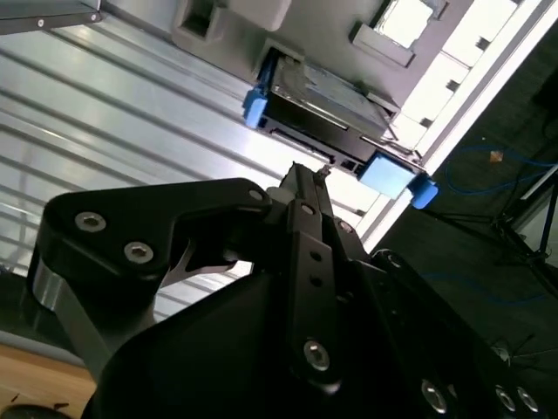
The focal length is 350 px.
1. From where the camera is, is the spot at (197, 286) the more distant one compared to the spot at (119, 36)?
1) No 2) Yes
2
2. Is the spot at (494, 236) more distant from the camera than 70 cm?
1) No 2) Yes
2
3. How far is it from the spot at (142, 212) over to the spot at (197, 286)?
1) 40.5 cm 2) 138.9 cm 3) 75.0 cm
1
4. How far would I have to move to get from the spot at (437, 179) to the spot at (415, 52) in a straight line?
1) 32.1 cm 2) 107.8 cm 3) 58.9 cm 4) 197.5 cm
2
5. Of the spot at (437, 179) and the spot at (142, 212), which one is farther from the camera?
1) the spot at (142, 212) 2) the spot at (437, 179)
2
